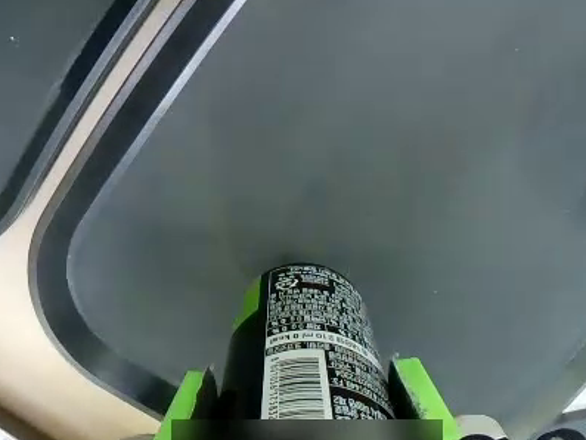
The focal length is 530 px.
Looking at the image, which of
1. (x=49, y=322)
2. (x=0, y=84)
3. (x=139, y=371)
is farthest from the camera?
(x=139, y=371)

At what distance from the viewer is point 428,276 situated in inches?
9.23

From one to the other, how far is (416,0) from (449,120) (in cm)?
5.0

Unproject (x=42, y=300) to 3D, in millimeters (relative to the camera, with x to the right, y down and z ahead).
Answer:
(-109, 34, 212)

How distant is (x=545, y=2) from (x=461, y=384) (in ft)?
0.620

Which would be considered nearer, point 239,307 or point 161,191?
point 161,191

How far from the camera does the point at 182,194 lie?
21.2 cm

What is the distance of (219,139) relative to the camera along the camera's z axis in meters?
0.206

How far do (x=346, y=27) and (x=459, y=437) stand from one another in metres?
0.153

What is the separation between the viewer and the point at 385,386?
0.132 metres

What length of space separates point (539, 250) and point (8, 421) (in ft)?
0.946

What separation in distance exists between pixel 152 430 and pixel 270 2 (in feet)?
0.696

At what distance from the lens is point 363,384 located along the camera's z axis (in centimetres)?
12.3

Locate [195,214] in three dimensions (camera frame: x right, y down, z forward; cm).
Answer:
(-4.0, -0.2, 21.6)

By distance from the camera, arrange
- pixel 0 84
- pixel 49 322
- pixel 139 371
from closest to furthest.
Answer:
pixel 0 84 < pixel 49 322 < pixel 139 371

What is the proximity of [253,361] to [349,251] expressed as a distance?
10.1cm

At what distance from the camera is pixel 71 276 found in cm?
22.1

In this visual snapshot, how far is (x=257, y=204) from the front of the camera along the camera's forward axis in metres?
0.217

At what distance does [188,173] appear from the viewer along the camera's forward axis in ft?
0.689

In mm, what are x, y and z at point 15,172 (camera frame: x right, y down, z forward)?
(-117, -21, 204)

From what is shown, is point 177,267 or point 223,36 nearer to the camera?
point 223,36

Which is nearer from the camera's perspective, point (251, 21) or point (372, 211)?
point (251, 21)

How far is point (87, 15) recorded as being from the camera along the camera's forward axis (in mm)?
185
